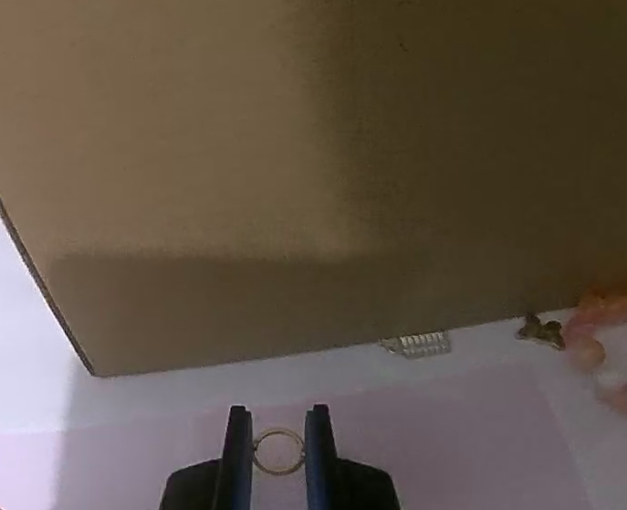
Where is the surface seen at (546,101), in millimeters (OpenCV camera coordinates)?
(49, -32, 108)

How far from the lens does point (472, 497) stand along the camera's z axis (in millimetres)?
126

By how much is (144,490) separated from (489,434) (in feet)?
0.298

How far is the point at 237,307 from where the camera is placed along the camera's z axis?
0.141 metres

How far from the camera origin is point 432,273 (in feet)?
0.470

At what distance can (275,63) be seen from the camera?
95 mm

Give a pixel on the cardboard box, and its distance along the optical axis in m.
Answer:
(413,117), 0.107 m

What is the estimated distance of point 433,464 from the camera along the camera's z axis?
0.437ft

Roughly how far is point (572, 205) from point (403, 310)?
0.176ft

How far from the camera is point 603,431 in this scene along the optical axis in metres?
0.136

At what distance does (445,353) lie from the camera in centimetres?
15.7

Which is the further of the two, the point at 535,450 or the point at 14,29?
the point at 535,450

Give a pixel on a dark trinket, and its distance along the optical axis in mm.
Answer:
(541, 329), 162 mm

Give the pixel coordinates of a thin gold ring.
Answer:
(278,451)

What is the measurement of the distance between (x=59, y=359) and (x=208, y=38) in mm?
115

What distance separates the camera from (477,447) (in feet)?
0.447

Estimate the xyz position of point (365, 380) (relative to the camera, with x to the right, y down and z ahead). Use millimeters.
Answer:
(15, 34, 152)

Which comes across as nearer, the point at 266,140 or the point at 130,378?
the point at 266,140
